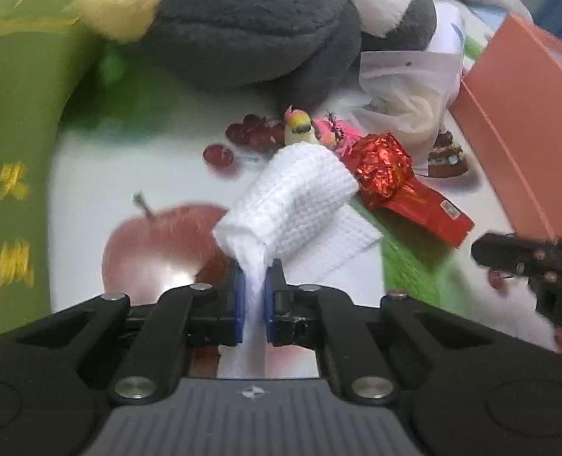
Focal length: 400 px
<question>At which pixel can you see a white waffle cloth, and how far away, in millimeters? Don't guess: give "missing" if it isn't shown.</question>
<answer>(x=294, y=192), 166mm</answer>
<question>Give me the direct distance from the surface at (x=333, y=31) to the surface at (x=247, y=144). Report lengths in millimeters. Number only.</question>
<answer>96</answer>
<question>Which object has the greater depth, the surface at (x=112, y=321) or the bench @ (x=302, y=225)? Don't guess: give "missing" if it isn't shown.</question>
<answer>missing</answer>
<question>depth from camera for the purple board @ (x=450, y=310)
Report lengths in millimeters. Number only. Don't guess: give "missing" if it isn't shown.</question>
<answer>missing</answer>
